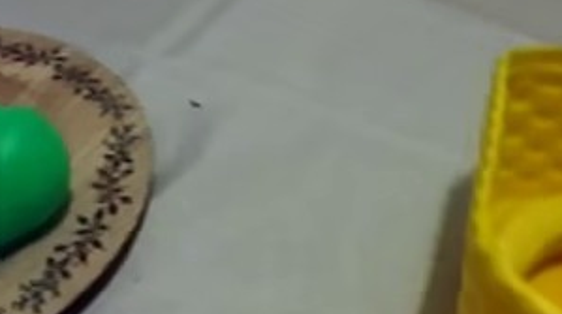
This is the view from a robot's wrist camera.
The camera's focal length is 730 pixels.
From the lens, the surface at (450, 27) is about 60.9 centimetres away.
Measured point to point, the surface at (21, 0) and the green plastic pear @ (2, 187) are 27.6 centimetres apart.
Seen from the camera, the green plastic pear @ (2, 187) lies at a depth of 32.9 centimetres.
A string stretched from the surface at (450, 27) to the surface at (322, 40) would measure 12.5 centimetres.
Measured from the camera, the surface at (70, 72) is 46.9 centimetres away.
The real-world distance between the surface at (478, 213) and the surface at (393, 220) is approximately 14.6 centimetres.
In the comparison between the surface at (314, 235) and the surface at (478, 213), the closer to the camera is the surface at (478, 213).
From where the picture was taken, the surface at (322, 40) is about 55.9 centimetres away.
